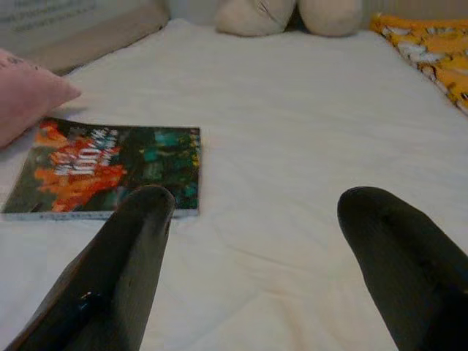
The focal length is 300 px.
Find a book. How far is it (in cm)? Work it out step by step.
Location: (82, 167)
Endpoints: (23, 168), (199, 168)
Apparent size = 199 - 23 = 176 px
Physical size: about 19.0 cm
Distance from the camera = focal length * physical size / apparent size = 300 * 19.0 / 176 = 32.4 cm
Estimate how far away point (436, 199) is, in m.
0.329
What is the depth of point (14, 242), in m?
0.265
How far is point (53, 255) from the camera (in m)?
0.257
